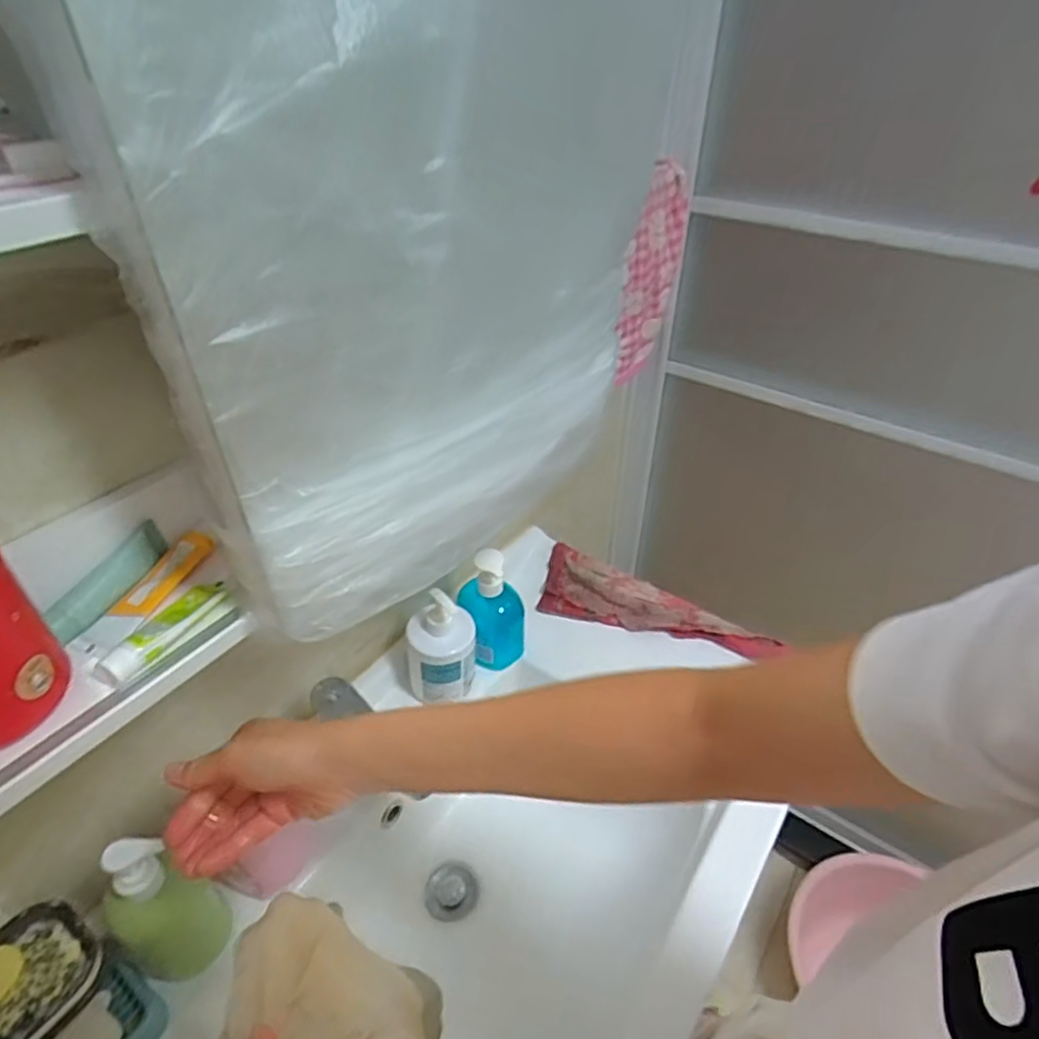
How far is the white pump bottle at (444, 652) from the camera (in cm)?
76.5
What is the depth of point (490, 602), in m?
0.77
